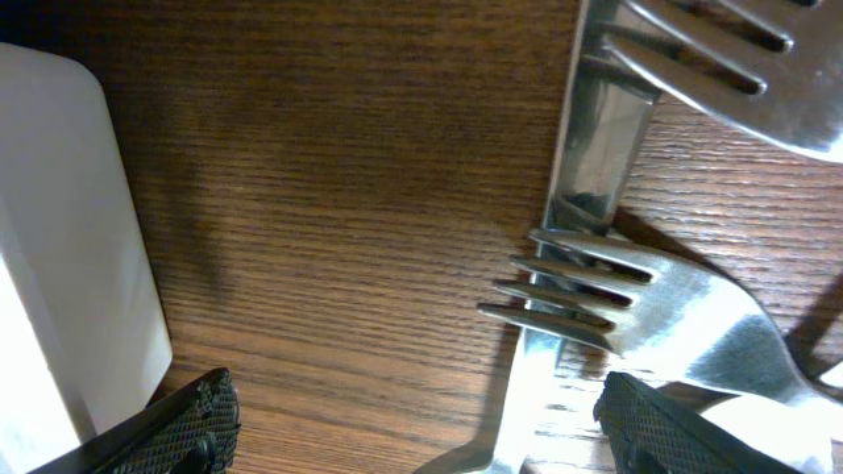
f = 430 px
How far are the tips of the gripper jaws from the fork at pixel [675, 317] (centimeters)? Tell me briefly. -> Around 5.7 cm, I'd say.
